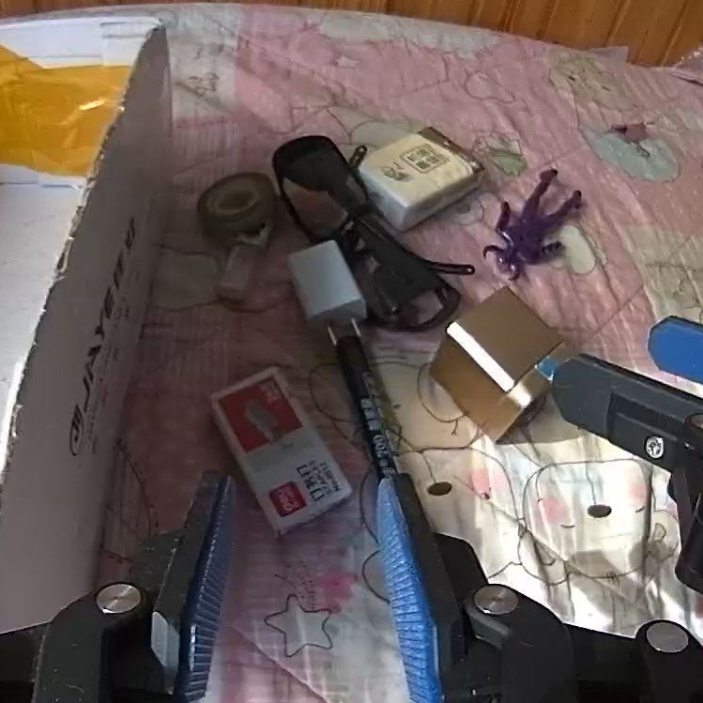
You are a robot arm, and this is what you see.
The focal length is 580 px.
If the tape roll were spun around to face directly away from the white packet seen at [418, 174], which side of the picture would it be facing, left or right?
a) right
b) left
b)

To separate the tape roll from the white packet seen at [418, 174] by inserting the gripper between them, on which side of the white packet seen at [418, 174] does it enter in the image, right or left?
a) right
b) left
b)

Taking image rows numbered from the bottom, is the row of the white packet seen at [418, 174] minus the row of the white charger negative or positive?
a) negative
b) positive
b)

